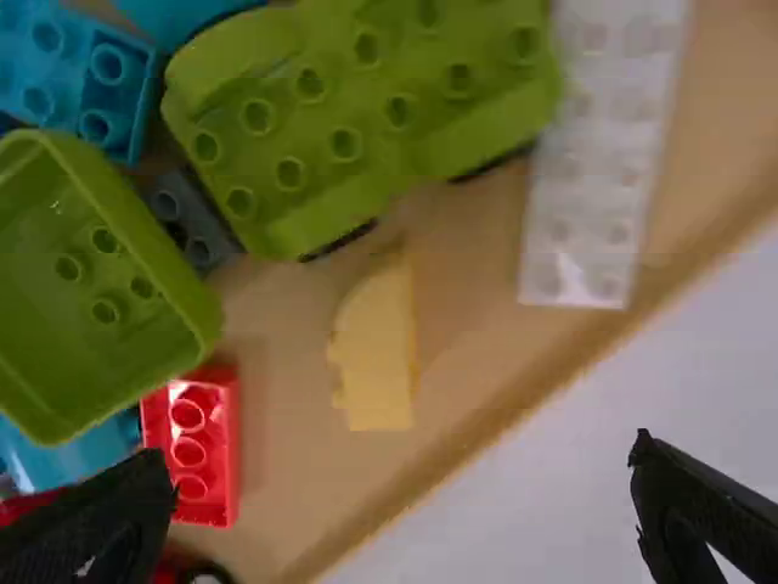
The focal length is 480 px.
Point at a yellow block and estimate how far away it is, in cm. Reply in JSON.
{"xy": [378, 346], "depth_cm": 13.6}
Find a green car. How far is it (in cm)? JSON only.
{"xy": [351, 110], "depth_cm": 12.2}
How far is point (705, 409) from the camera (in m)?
0.170
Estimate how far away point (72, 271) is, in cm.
14.0
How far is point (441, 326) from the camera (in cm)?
16.4
